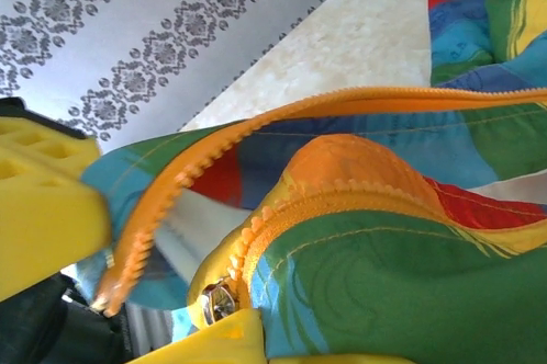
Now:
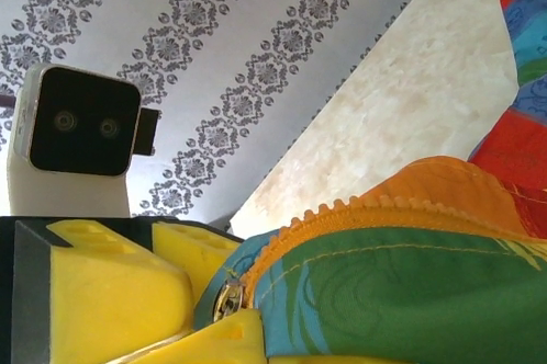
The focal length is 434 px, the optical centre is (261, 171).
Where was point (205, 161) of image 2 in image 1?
[118, 105]
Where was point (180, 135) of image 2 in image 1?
[93, 72]
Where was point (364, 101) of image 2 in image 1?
[288, 71]
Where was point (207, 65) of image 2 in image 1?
[132, 2]
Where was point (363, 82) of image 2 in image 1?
[290, 52]
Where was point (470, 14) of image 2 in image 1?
[399, 7]
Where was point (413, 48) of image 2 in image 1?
[342, 28]
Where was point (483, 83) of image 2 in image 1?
[400, 76]
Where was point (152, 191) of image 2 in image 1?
hidden
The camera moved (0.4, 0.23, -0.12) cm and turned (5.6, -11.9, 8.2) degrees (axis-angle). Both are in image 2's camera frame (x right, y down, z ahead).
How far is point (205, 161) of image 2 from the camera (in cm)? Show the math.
Match in image 1: (118, 105)
Lens distortion: small
With the camera's turn undone = (118, 105) rotated by (-5.6, 11.9, -8.2) degrees = (209, 164)
Shift in x = 209 - 205 = 4 px, too small to triangulate
Estimated depth ≈ 65.3 cm
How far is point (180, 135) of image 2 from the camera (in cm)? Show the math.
Match in image 1: (93, 72)
Lens distortion: small
With the camera's turn undone = (93, 72) rotated by (-5.6, 11.9, -8.2) degrees = (183, 137)
Shift in x = 183 - 180 = 3 px, too small to triangulate
Estimated depth ≈ 63.1 cm
